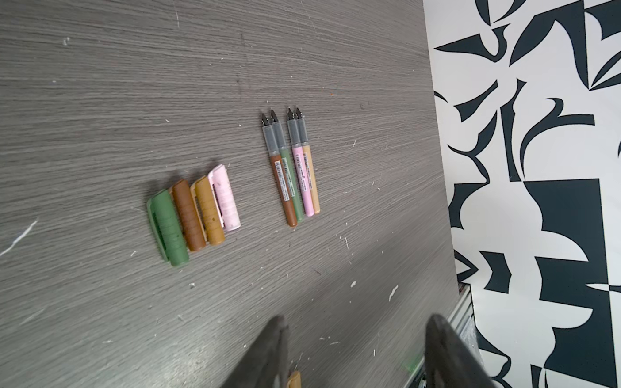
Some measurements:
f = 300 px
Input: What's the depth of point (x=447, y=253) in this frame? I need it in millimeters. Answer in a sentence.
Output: The depth of point (x=447, y=253) is 672 millimeters.
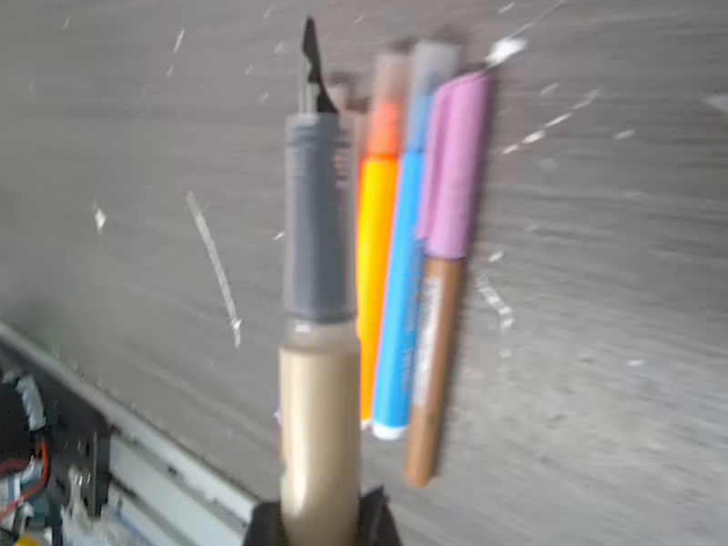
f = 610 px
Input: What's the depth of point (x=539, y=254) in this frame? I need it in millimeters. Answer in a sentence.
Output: The depth of point (x=539, y=254) is 197 millimeters.
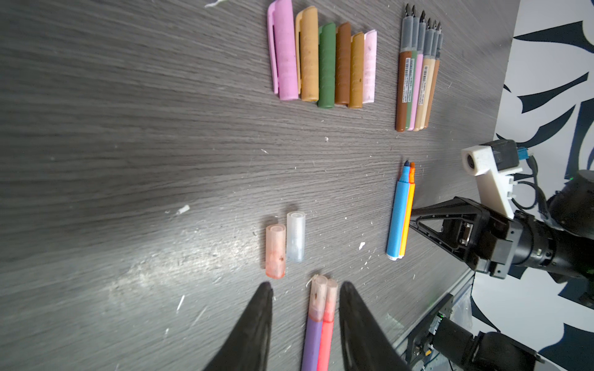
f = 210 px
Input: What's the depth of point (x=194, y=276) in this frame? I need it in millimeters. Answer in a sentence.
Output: The depth of point (x=194, y=276) is 134 millimeters.
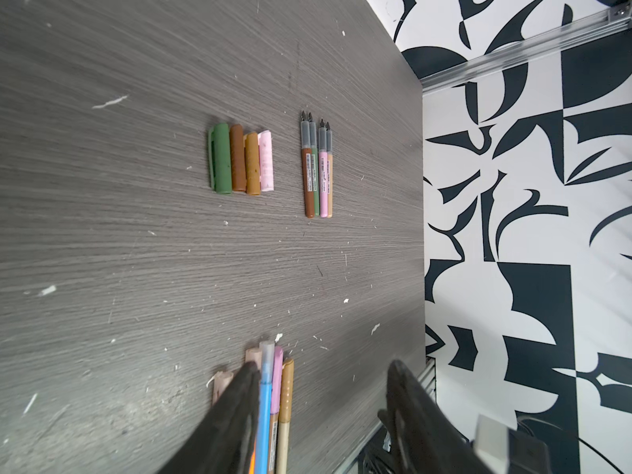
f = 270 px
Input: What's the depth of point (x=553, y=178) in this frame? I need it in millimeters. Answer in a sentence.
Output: The depth of point (x=553, y=178) is 585 millimeters.
